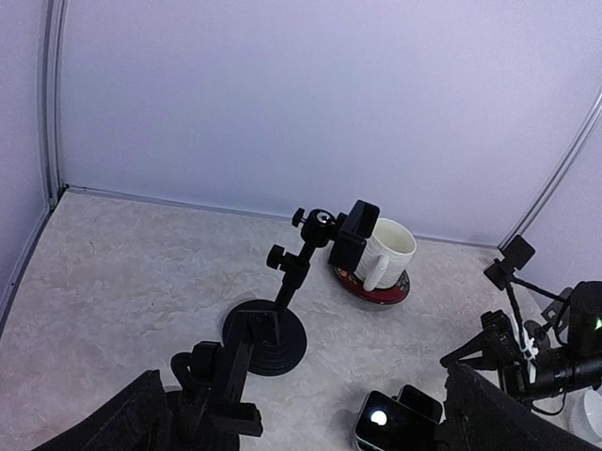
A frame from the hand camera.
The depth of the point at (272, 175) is 23.3 inches.
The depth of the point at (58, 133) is 16.9 inches.
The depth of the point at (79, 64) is 15.0 inches.
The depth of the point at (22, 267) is 14.5 inches.
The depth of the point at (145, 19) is 14.6 inches.
